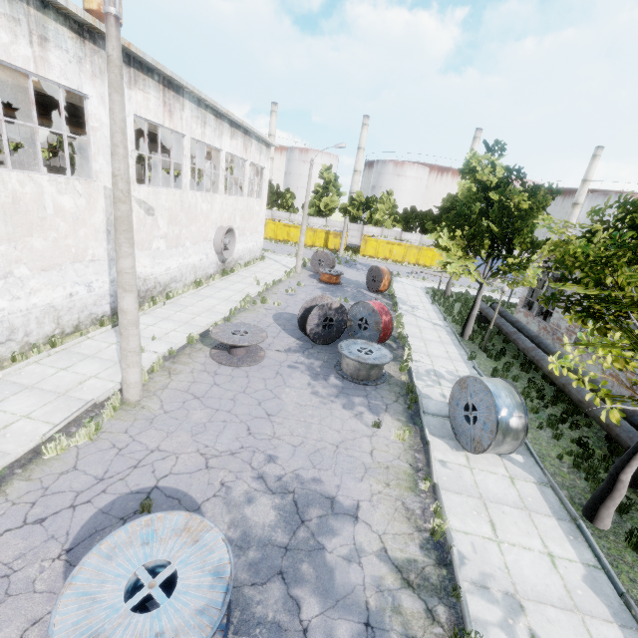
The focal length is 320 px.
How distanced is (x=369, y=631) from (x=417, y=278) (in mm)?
30722

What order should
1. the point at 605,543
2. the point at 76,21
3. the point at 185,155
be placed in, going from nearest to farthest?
the point at 605,543 → the point at 76,21 → the point at 185,155

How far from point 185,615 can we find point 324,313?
34.6ft

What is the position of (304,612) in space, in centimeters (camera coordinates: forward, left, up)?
(487, 22, -448)

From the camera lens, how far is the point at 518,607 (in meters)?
5.38

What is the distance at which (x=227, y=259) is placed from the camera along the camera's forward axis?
2356cm

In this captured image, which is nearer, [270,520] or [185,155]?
[270,520]

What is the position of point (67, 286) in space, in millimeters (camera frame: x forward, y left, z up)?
(11141, 8791, 1131)

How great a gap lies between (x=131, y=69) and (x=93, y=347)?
34.2 ft

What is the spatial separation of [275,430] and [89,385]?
18.3 feet

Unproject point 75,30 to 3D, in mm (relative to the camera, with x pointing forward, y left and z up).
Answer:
(9711, 7420, 8785)

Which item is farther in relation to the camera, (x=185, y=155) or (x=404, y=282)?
(x=404, y=282)

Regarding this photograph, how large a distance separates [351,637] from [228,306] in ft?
47.4

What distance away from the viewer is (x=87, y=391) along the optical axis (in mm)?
8898

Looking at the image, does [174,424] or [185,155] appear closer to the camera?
[174,424]

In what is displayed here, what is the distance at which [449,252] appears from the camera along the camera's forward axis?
1586 cm

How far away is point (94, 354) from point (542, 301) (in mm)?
12855

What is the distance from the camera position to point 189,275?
18859 mm

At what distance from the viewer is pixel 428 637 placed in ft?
15.8

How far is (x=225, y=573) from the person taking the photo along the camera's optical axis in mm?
4406

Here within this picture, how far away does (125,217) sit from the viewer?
7215 mm

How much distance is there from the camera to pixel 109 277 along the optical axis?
42.3 feet

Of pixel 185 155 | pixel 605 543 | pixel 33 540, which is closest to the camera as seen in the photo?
pixel 33 540
